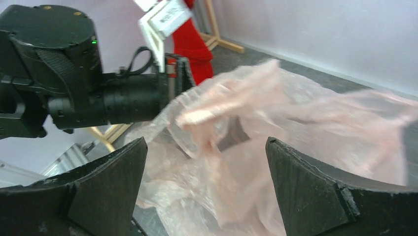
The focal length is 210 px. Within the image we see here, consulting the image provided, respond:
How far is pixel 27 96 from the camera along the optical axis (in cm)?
19.5

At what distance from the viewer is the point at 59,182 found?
72 millimetres

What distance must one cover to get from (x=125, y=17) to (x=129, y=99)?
62.6 cm

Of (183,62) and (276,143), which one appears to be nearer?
(276,143)

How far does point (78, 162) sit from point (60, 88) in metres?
0.66

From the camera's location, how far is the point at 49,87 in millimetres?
186

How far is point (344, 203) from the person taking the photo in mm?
66

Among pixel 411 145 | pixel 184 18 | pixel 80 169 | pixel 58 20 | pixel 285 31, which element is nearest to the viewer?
pixel 80 169

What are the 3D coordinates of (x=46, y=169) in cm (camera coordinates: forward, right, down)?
(75.7, -57.9, 18.0)

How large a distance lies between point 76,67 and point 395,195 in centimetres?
20.1

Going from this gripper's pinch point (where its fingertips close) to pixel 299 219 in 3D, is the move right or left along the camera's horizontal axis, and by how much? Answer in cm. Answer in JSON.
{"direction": "right", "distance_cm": 4.4}

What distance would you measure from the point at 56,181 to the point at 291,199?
0.10m

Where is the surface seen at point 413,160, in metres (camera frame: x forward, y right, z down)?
(0.480, 0.465, 0.095)

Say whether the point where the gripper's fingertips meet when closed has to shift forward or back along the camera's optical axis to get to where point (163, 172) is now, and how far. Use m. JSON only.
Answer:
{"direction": "forward", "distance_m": 0.094}

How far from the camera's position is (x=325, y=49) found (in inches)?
25.73

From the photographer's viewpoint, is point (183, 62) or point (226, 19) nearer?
point (183, 62)

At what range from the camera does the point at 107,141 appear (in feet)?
2.39

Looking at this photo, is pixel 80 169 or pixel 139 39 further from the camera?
pixel 139 39

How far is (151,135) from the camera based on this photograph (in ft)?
0.71

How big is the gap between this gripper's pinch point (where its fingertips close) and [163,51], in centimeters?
11.5

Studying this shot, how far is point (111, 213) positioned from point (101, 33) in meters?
0.73

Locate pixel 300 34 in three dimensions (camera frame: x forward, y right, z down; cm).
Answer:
(67.1, 29.5, -26.9)

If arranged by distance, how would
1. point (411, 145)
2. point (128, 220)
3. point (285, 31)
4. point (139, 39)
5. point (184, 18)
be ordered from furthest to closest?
point (139, 39), point (285, 31), point (411, 145), point (184, 18), point (128, 220)

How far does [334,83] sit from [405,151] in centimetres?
25.0

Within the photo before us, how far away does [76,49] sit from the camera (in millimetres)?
162

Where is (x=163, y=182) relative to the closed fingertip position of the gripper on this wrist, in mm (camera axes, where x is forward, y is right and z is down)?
(94, -49, 57)

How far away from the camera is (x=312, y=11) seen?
0.60m
